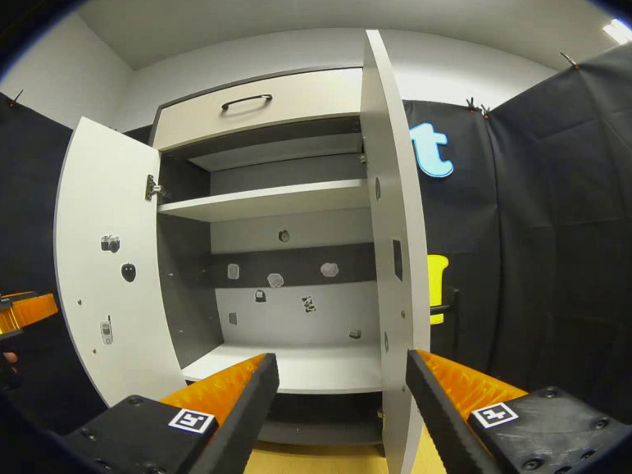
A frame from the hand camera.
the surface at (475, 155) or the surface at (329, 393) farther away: the surface at (475, 155)
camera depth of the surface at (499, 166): 107.3 cm
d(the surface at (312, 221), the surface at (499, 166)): 104.5 cm
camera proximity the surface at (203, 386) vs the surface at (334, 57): the surface at (203, 386)
